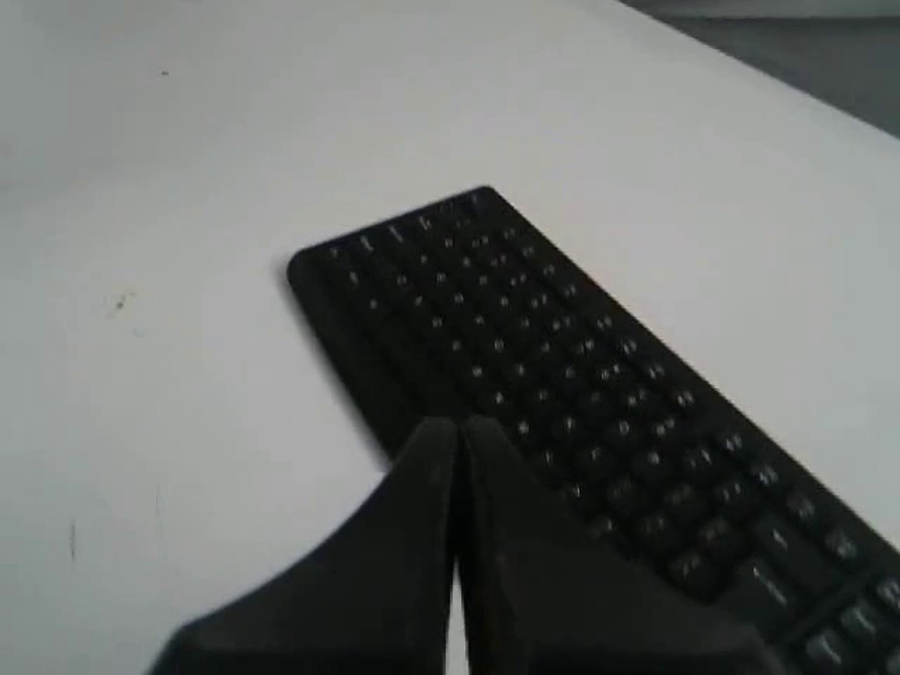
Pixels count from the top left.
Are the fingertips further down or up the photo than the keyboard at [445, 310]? Down
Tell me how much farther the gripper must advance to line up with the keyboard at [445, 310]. Around 23.5 cm
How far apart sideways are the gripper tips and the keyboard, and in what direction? 0.1 cm left
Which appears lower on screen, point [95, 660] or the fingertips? Point [95, 660]
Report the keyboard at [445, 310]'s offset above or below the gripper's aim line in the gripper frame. 5.1 cm down
